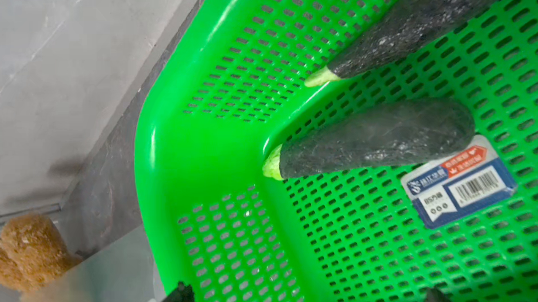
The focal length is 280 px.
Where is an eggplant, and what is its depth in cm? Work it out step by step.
Pixel: (417, 130)
Edge pixels: (364, 111), (371, 166)
Size in pixels = √((371 - 364)² + (166 - 111)²) = 55 px
Actual size ≈ 3.1 cm
Distance = focal length · actual size / size in pixels = 280 · 3.1 / 55 = 15.8 cm
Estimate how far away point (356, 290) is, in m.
0.212
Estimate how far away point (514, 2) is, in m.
0.147
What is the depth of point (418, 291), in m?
0.186
